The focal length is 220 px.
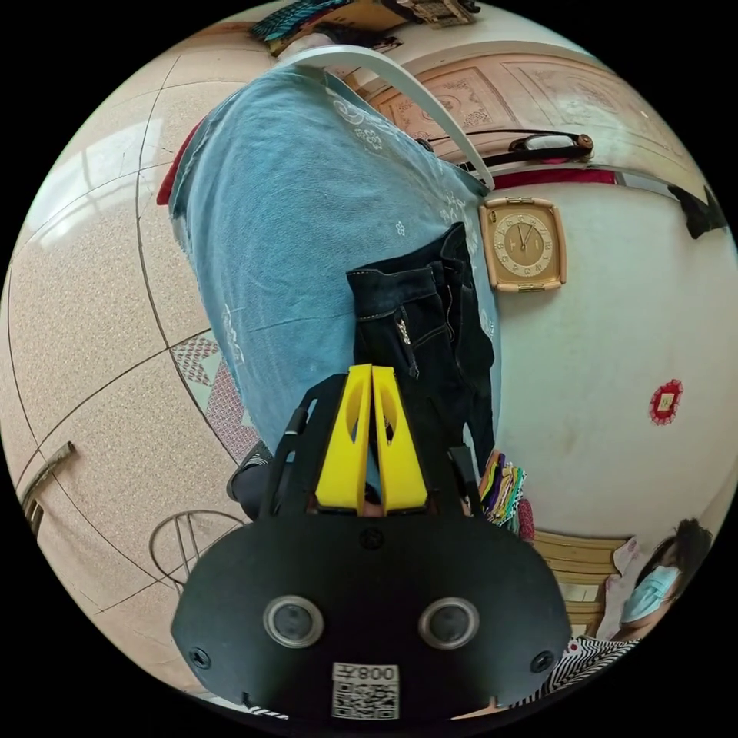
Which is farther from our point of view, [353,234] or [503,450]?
[503,450]

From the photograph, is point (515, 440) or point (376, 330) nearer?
point (376, 330)

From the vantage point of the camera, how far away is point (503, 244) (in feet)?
2.796

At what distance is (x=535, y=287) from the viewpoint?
86.7 centimetres

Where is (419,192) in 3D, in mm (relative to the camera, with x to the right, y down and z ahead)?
(111, -420, 385)

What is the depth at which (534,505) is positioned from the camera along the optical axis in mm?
1540

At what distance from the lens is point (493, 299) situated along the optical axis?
1.012 metres

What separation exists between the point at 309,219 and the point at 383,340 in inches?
6.75

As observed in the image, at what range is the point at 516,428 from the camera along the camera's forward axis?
1.420 metres

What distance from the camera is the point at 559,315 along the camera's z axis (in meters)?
0.943

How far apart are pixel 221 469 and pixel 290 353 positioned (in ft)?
2.691

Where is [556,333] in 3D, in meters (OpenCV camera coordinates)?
(1.120, -0.252, 1.001)

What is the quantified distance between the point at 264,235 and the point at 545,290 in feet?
4.127

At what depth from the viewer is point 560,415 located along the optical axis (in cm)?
119.0

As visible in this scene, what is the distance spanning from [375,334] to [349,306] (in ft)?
0.152

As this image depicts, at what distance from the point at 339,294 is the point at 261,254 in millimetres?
100

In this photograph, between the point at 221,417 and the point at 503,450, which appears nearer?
the point at 221,417

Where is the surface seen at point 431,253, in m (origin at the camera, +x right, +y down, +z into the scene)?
(0.126, -0.253, 0.399)

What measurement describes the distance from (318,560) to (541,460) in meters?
2.097

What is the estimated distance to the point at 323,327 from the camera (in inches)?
9.51

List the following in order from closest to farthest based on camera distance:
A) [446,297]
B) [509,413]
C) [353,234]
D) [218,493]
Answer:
[353,234]
[446,297]
[218,493]
[509,413]

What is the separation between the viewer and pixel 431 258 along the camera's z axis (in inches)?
15.68

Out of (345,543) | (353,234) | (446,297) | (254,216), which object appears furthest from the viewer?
(446,297)
